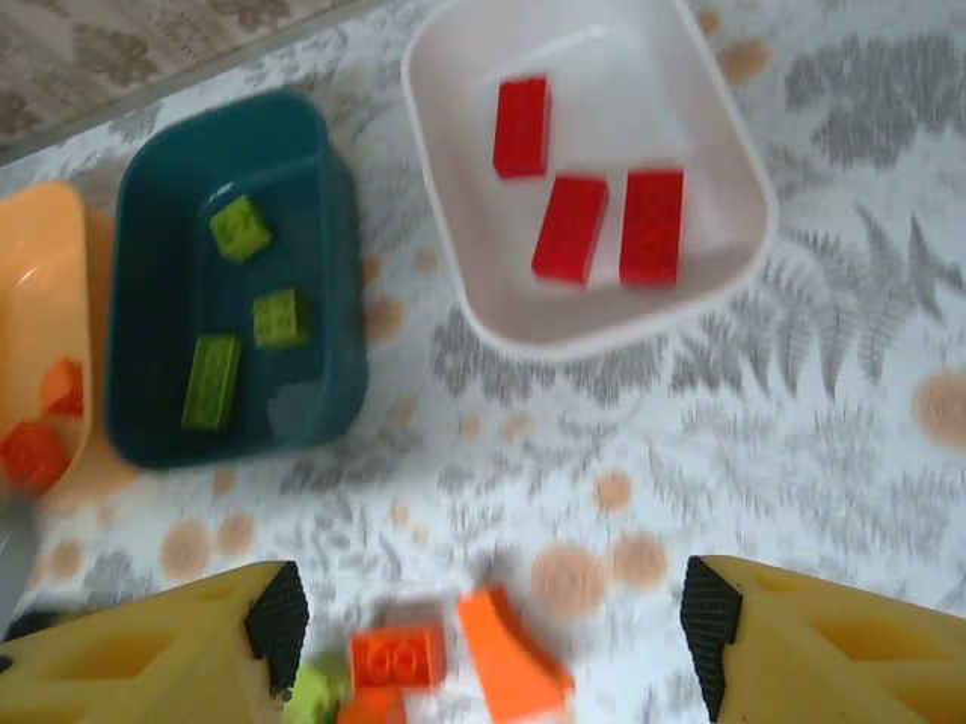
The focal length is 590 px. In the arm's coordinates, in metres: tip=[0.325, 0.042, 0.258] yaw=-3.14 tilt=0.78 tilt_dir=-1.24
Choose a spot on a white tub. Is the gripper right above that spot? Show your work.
White tub: pixel (589, 344)
Where the gripper would land: (627, 551)
Error right in the image ≈ -0.005 m
Error up in the image ≈ 0.096 m
Image right, in the arm's axes = (cos(yaw), sin(yaw)) = (cos(-3.14), sin(-3.14)) = (-1.000, -0.002)
Image up, in the arm's axes = (-sin(yaw), cos(yaw)) = (0.002, -1.000)
Move = error right × image right + error up × image up = -0.005 × (-1.000, -0.002) + 0.096 × (0.002, -1.000) = (0.005, -0.096) m
Target = tip + move = (0.325, 0.042) + (0.005, -0.096) = (0.330, -0.054) m
Distance to move = √(0.005² + (-0.096)²) = 0.096 m
Lined up (within 0.02 m)? 0.096 ≥ 0.02, so no
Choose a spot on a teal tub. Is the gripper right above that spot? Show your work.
Teal tub: pixel (344, 300)
Where the gripper would land: (627, 551)
Error right in the image ≈ -0.152 m
Error up in the image ≈ 0.146 m
Image right, in the arm's axes = (cos(yaw), sin(yaw)) = (cos(-3.14), sin(-3.14)) = (-1.000, -0.002)
Image up, in the arm's axes = (-sin(yaw), cos(yaw)) = (0.002, -1.000)
Move = error right × image right + error up × image up = -0.152 × (-1.000, -0.002) + 0.146 × (0.002, -1.000) = (0.152, -0.146) m
Target = tip + move = (0.325, 0.042) + (0.152, -0.146) = (0.477, -0.104) m
Distance to move = √(0.152² + (-0.146)²) = 0.211 m
Lined up (within 0.02 m)? 0.211 ≥ 0.02, so no
